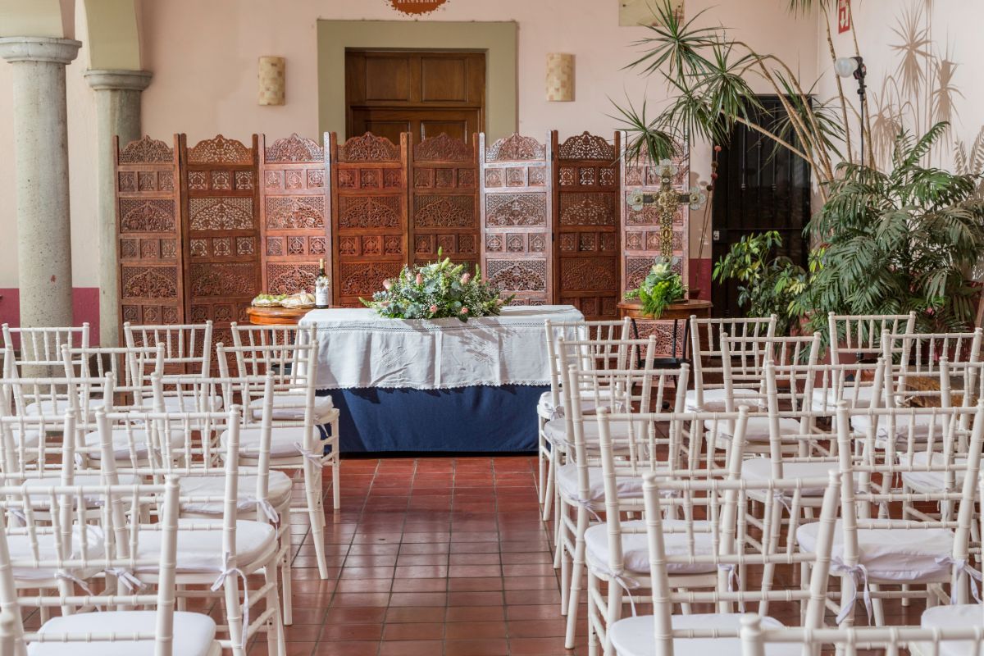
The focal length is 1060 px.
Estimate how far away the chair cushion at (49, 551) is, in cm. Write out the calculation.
Endpoints: (11, 561), (104, 549)
True size ≈ 25.5 cm
Apparent size = √((104 − 11)² + (561 − 549)²) = 94 px
Depth = focal length × true size ÷ apparent size = 1060 × 25.5 ÷ 94 = 287.6 cm
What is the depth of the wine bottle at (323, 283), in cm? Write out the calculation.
Endpoints: (322, 258), (321, 308)
True size ≈ 36.1 cm
Apparent size = √((322 − 321)² + (308 − 258)²) = 50 px
Depth = focal length × true size ÷ apparent size = 1060 × 36.1 ÷ 50 = 765.3 cm
